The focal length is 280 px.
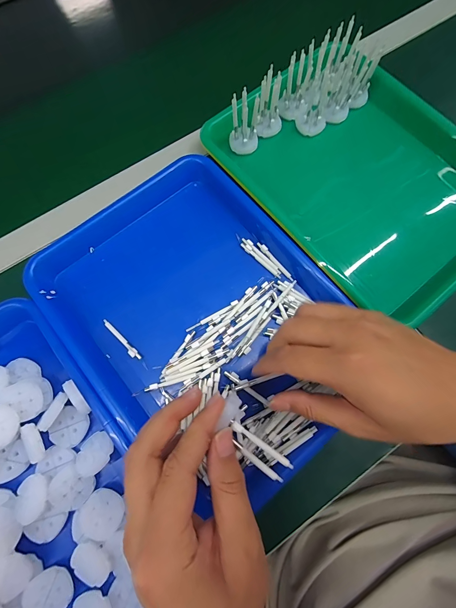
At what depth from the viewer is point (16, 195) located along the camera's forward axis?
114.3 cm

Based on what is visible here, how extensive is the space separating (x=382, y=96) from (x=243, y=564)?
1.631 feet

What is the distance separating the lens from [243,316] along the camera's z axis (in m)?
0.30

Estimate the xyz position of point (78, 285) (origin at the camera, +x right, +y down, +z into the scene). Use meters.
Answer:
(-0.169, -0.021, 0.316)

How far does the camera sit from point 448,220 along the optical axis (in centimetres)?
39.7

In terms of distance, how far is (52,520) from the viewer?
0.26 metres

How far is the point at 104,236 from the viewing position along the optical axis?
333 millimetres

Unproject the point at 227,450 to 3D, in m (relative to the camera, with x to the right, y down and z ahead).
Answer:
(0.000, 0.097, 0.186)

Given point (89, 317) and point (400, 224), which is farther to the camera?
point (400, 224)

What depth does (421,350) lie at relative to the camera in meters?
0.19

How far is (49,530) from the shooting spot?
0.25m

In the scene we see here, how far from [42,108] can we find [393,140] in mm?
1171

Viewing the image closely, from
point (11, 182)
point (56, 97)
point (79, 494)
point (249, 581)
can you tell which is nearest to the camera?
point (249, 581)

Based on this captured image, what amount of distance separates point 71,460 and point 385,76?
55.5 centimetres

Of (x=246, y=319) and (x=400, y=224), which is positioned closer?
(x=246, y=319)

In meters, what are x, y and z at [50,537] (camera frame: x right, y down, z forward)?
(-0.159, 0.210, 0.251)

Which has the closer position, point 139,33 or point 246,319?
point 246,319

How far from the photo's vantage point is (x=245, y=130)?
34.0 cm

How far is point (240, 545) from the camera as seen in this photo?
0.548 ft

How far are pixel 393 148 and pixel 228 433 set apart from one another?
0.43 meters

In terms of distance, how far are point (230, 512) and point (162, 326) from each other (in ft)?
0.62

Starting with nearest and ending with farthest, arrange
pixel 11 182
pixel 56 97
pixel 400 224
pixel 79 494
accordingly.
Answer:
pixel 79 494
pixel 400 224
pixel 56 97
pixel 11 182

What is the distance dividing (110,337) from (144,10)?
1.45 metres
